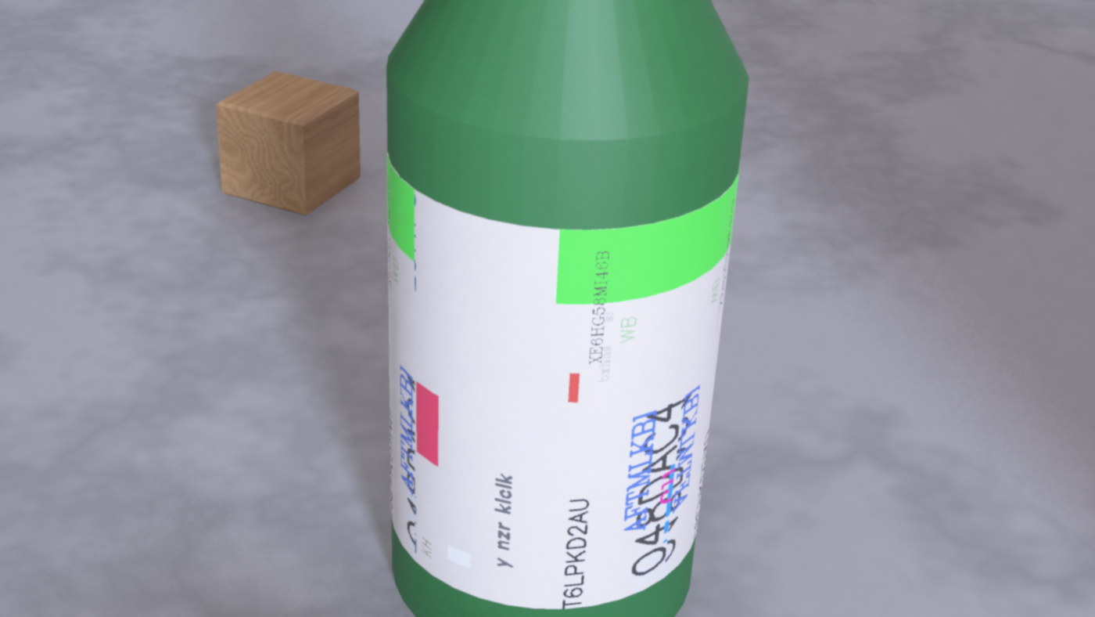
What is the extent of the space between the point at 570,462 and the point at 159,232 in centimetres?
22.1

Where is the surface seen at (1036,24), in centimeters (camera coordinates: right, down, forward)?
(21.3, -12.3, 65.6)

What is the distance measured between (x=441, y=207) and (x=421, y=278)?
0.017 metres

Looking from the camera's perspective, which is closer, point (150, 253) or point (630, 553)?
point (630, 553)

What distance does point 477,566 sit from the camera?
293 millimetres

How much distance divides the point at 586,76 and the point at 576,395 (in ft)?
0.193

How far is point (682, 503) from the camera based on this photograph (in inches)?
11.75

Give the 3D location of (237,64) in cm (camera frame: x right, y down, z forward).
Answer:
(-11.8, -9.3, 57.5)

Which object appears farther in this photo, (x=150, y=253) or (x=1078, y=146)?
(x=1078, y=146)

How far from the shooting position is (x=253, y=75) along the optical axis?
566 millimetres

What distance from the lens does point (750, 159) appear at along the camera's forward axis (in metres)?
0.520

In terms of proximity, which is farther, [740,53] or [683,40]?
[740,53]

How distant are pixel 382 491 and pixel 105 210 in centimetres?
16.9

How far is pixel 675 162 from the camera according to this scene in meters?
0.252

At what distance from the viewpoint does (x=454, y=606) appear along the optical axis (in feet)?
0.987

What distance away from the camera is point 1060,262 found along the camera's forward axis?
463mm

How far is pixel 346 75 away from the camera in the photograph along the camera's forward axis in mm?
570
